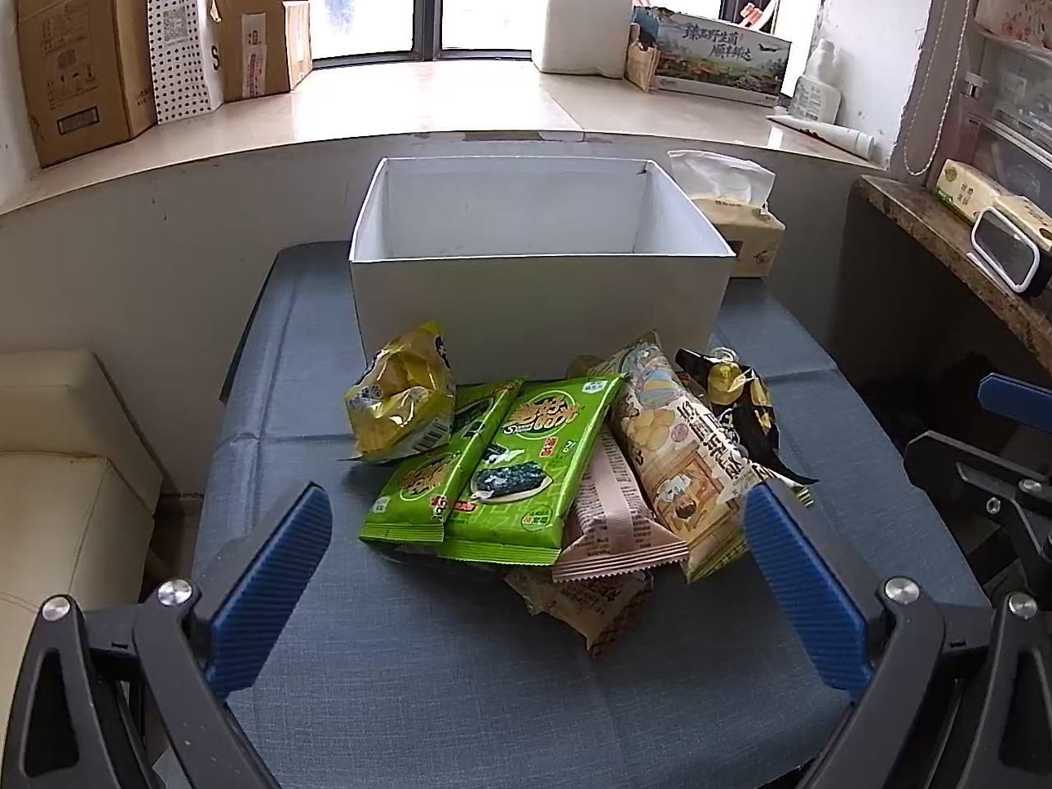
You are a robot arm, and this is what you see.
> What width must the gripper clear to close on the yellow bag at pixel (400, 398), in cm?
Roughly 7.7 cm.
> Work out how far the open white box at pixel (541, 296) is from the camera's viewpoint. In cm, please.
Roughly 36.1 cm.
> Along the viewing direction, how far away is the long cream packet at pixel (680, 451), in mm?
Roughly 275 mm.
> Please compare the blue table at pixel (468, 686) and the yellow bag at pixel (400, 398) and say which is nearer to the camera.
The blue table.
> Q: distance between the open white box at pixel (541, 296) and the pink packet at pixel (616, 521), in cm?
Roughly 17.7 cm.
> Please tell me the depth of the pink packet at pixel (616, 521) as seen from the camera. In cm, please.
Roughly 24.1 cm.
